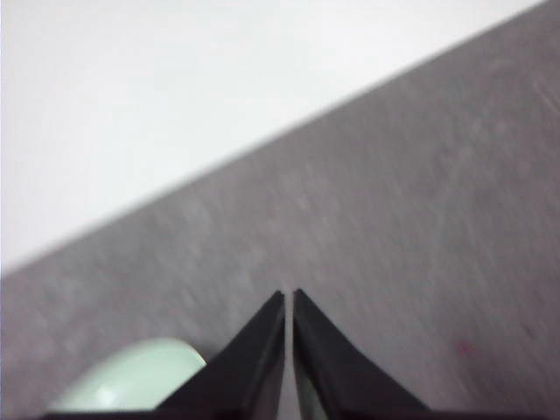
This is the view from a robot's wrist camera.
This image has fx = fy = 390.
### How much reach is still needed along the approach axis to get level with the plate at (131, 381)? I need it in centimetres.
Estimated 17.0 centimetres.

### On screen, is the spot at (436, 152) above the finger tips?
Yes.

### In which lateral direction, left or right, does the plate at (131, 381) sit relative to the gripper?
Left, as far as I can tell.

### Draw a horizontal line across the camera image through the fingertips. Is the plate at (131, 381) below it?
Yes.

